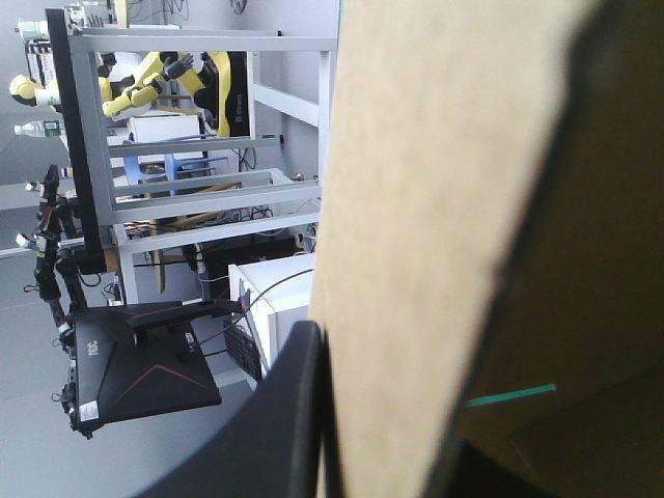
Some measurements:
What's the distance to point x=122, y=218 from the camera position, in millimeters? 1779 millimeters
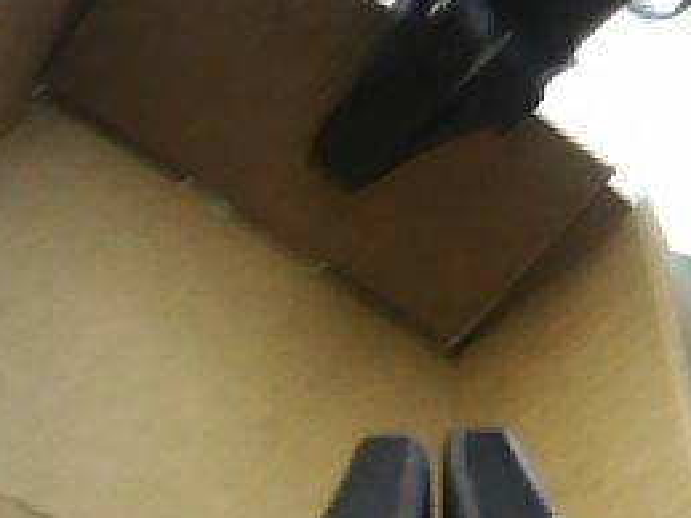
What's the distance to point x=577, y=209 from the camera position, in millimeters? 487 millimeters
